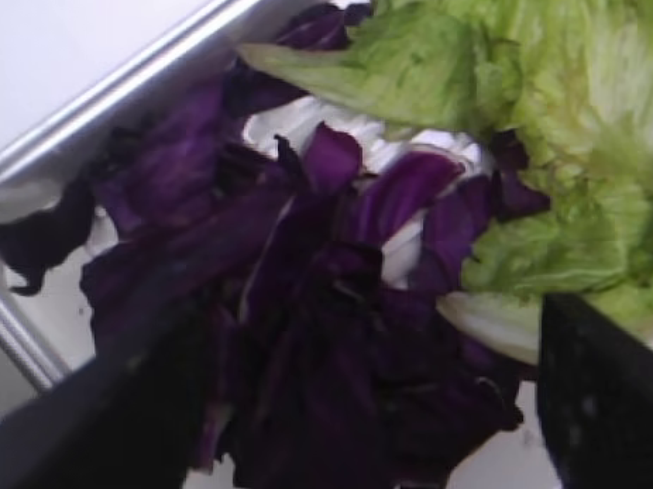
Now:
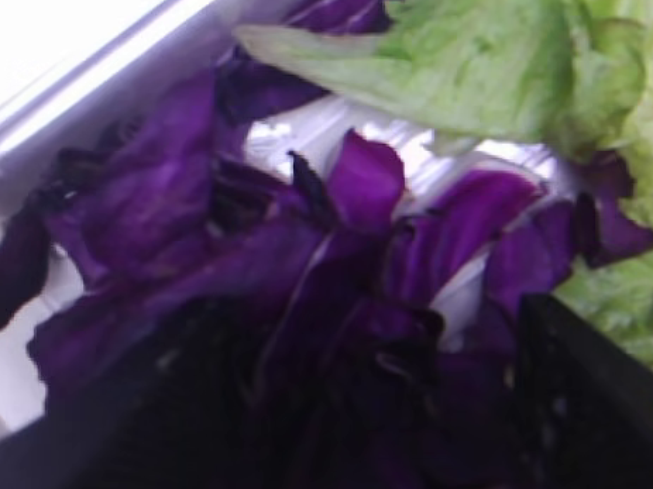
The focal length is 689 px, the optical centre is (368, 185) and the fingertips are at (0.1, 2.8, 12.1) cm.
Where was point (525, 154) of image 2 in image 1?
[452, 141]
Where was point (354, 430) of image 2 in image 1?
[319, 338]
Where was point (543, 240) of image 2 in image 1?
[467, 206]
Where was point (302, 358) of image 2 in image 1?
[278, 286]
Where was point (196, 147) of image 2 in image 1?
[207, 130]
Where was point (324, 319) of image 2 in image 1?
[296, 258]
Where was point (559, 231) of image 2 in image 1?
[479, 200]
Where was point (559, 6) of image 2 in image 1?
[469, 31]
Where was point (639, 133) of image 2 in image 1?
[535, 124]
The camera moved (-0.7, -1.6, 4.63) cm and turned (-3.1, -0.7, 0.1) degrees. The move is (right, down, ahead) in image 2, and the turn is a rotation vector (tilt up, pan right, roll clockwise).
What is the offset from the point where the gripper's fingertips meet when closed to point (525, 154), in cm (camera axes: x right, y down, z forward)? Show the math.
In image 1: (452, 141)
Lens distortion: small
Corrected for the turn = (452, 141) rotated by (3.1, 0.7, -0.1) degrees = (461, 103)
Parallax in x = 461 − 525 = -64 px
Pixels from centre = 461 − 368 = 93 px
Depth = (focal length × move right − pixels from centre × move ahead) ÷ parallax = (689 × (-0.7) − 93 × 4.63) ÷ (-64) = (-482.3 − 430.59) ÷ (-64) = -912.89 ÷ (-64) = 14.3 cm
Right of the camera = (x − centre x) × depth ÷ focal length = (525 − 368) × 14.3 ÷ 689 = 3.3 cm
Down from the camera = (y − centre y) × depth ÷ focal length = (154 − 185) × 14.3 ÷ 689 = -0.6 cm
From the fingertips = (right, down, depth) − fingertips = (3.3, -0.6, 14.3) − (0.1, 2.8, 12.1) = (3.2, -3.4, 2.2) cm
Between the fingers? no
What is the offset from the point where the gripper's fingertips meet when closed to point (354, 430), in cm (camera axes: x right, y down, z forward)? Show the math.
In image 1: (319, 338)
Lens distortion: small
Corrected for the turn = (319, 338) rotated by (3.1, 0.7, -0.1) degrees = (328, 299)
Parallax in y = 299 − 430 = -131 px
Pixels from centre = 299 − 185 = 114 px
Depth = (focal length × move down − pixels from centre × move ahead) ÷ parallax = (689 × (-1.6) − 114 × 4.63) ÷ (-131) = (-1102.4 − 527.82) ÷ (-131) = -1630.22 ÷ (-131) = 12.4 cm
Right of the camera = (x − centre x) × depth ÷ focal length = (354 − 368) × 12.4 ÷ 689 = -0.3 cm
Down from the camera = (y − centre y) × depth ÷ focal length = (430 − 185) × 12.4 ÷ 689 = 4.4 cm
From the fingertips = (right, down, depth) − fingertips = (-0.3, 4.4, 12.4) − (0.1, 2.8, 12.1) = (-0.4, 1.6, 0.3) cm
Between the fingers? maybe
